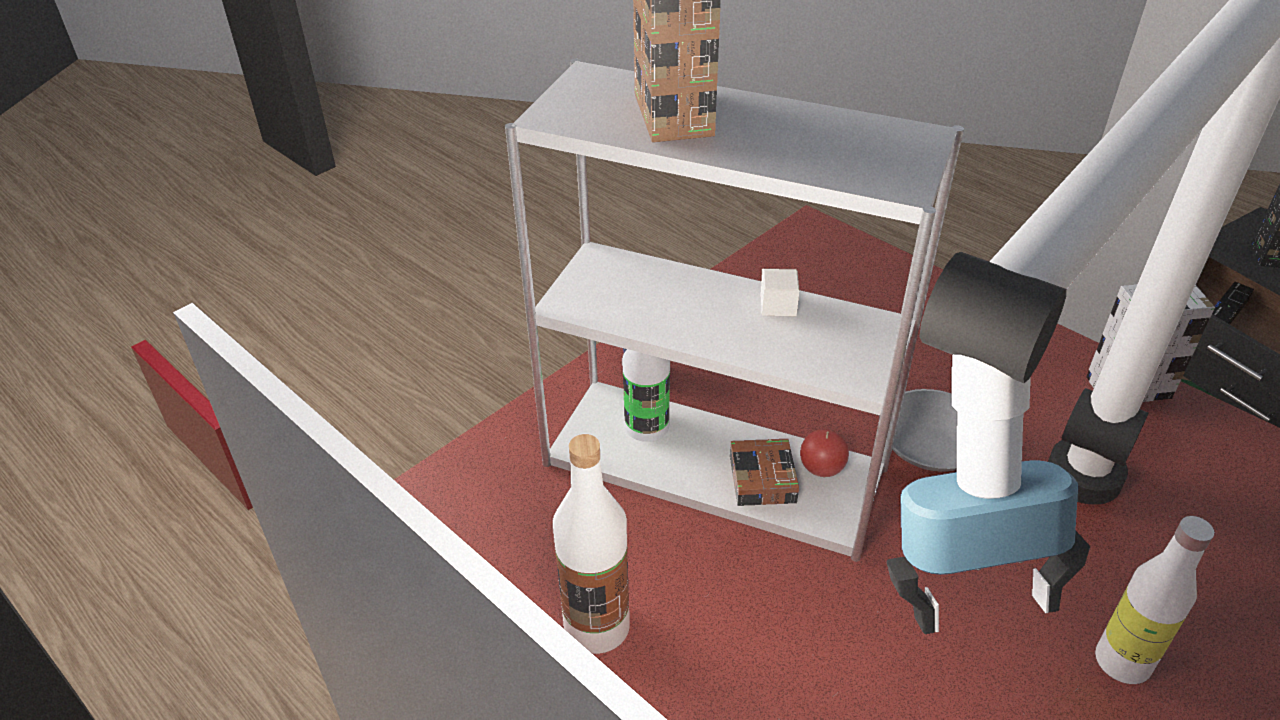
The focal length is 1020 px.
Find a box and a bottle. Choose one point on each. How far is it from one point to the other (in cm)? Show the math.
Box: pixel (763, 472), depth: about 128.4 cm
Bottle: pixel (646, 395), depth: about 131.1 cm
Difference in the image plane: about 17.6 cm
Depth difference = 131.1 - 128.4 = 2.7 cm
Distance = sqrt(difference in the image plane^2 + depth difference^2) = sqrt(17.6^2 + 2.7^2) = 17.8 cm
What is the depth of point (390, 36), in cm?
400.2
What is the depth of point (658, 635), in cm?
116.5
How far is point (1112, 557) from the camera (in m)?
1.239
